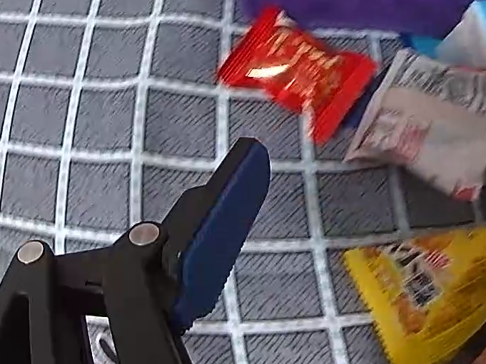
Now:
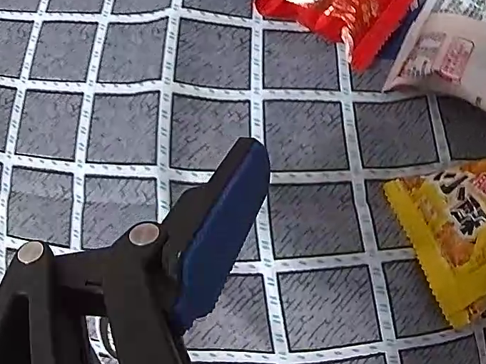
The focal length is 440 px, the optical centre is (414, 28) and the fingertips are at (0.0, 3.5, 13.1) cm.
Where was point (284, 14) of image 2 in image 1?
[247, 85]
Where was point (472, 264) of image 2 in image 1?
[425, 334]
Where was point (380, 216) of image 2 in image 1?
[340, 283]
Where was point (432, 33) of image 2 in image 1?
[390, 108]
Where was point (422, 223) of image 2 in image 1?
[379, 291]
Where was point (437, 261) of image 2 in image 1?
[393, 328]
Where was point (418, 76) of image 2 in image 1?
[377, 151]
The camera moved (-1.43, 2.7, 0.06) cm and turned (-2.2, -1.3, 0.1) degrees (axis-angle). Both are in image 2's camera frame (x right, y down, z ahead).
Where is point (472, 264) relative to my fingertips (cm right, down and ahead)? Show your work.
Same point in image 1: (425, 334)
Lens distortion: too large to triangulate
Depth ≈ 14.7 cm
Right of the camera ≈ 2.2 cm
Down from the camera ≈ 8.9 cm
From the fingertips = (right, down, depth) - fingertips = (2.2, 8.9, 14.7) - (0.0, 3.5, 13.1) = (2.2, 5.4, 1.6) cm
Is that point where the fingertips would close? no
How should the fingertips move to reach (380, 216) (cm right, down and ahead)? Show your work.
Same point in image 1: (340, 283)
Lens distortion: too large to triangulate
Depth ≈ 17.4 cm
Right of the camera ≈ -1.5 cm
Down from the camera ≈ 8.0 cm
From the fingertips = (right, down, depth) - fingertips = (-1.5, 8.0, 17.4) - (0.0, 3.5, 13.1) = (-1.5, 4.5, 4.3) cm
Is that point where the fingertips would close? no
